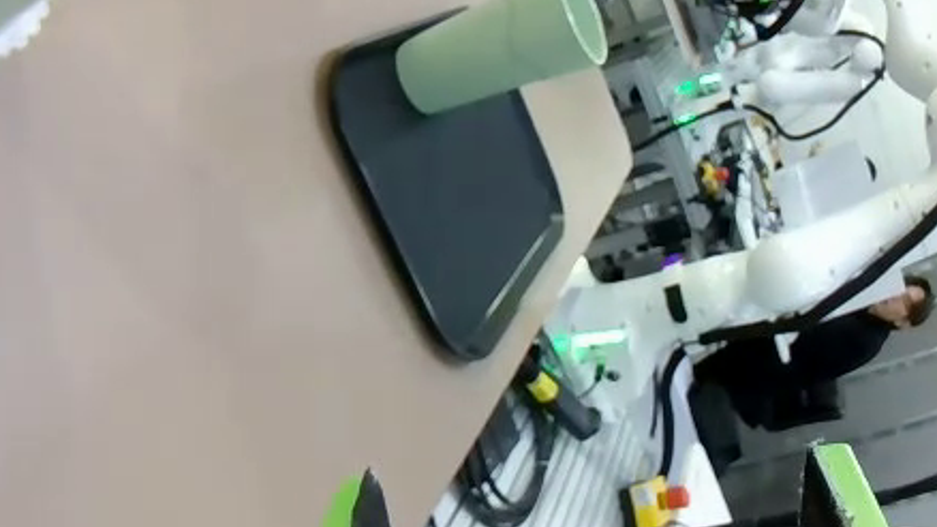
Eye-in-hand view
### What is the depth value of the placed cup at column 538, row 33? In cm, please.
Around 56.7 cm

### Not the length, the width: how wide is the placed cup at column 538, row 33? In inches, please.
Around 2.8 in

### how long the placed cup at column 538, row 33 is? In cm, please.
Around 17.3 cm

